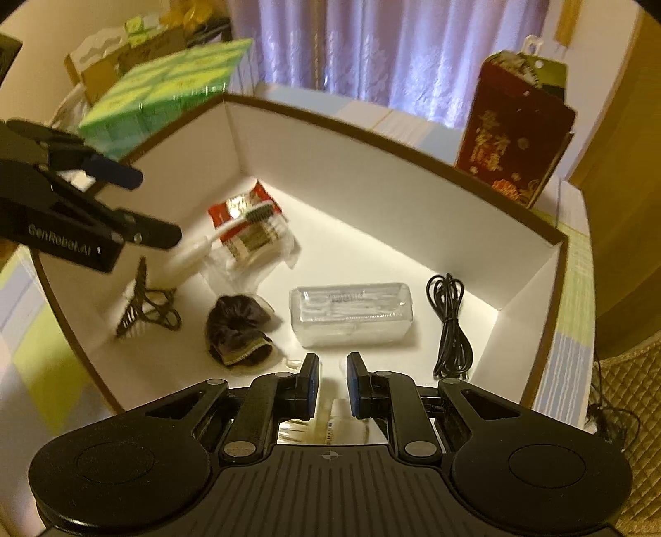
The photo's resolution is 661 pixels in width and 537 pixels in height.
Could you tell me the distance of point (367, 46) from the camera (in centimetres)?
99.9

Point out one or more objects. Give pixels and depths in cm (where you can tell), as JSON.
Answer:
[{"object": "red gift bag", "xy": [517, 140], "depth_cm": 23.9}, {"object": "dark wire clip", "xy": [143, 306]}, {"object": "dark scrunchie", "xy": [237, 326], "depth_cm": 22.7}, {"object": "clear case", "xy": [351, 311]}, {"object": "black cable", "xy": [448, 326]}]

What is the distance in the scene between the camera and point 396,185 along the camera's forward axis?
233 mm

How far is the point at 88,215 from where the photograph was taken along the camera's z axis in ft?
0.365

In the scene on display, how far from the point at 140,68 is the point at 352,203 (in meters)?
0.521

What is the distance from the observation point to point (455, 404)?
0.072 meters

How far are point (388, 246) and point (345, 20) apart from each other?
123.4 centimetres

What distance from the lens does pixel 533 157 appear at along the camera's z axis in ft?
0.773

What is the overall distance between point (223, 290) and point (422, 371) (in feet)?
0.609

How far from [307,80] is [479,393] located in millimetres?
1514

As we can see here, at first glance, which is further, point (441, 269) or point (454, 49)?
point (454, 49)

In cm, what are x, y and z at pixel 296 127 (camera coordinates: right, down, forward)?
(-2.9, -13.9, 24.5)

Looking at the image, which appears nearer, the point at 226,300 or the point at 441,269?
the point at 226,300

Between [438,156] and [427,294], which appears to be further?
[438,156]

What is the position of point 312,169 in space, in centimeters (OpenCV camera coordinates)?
(-1.6, -11.0, 27.7)

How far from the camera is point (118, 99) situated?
1.081ft

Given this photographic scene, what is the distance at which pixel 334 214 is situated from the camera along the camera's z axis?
31.1cm

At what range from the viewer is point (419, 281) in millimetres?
279
